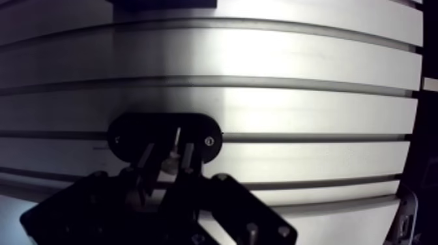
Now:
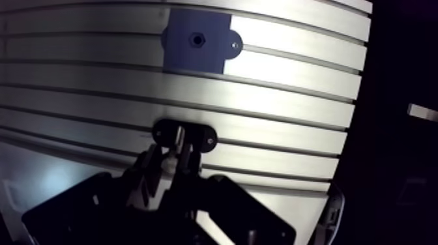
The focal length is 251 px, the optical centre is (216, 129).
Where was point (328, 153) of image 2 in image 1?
[392, 135]
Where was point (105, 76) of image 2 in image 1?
[34, 59]
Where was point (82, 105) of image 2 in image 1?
[11, 111]
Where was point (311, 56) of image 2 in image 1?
out of view
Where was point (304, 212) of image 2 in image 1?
[366, 230]
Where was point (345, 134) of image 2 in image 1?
[414, 101]
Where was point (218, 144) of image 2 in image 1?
[225, 145]
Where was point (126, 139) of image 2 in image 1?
[75, 155]
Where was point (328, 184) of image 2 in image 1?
[397, 181]
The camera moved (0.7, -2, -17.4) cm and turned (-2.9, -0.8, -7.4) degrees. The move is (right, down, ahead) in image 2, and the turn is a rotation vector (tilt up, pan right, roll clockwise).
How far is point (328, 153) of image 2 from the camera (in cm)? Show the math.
In image 1: (392, 135)
Lens distortion: too large to triangulate
Depth ≈ 40.6 cm
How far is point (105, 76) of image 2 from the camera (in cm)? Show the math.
In image 1: (34, 59)
Lens distortion: too large to triangulate
Depth ≈ 37.0 cm
